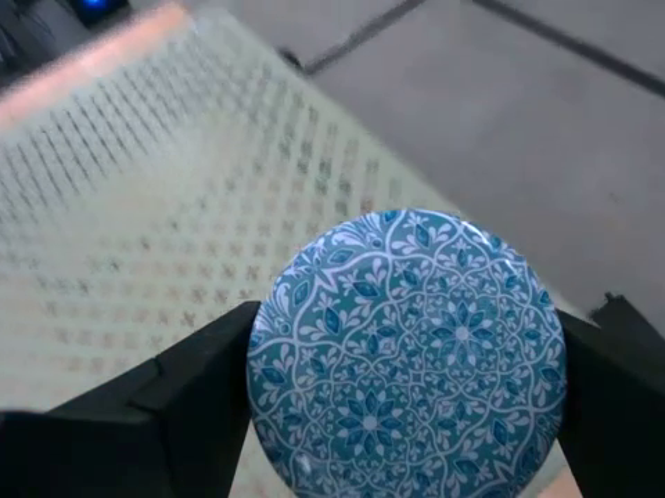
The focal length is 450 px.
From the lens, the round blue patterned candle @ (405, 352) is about 7.9 cm away.
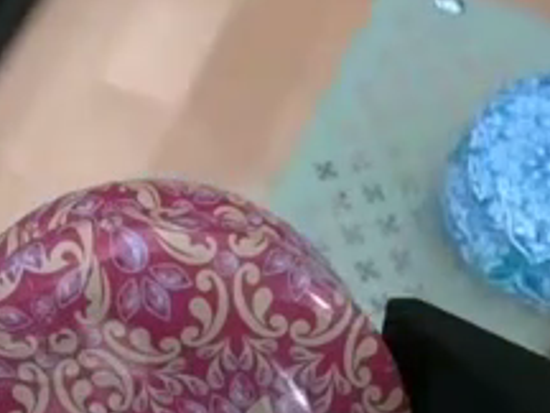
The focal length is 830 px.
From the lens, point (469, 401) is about 9.0 cm away.
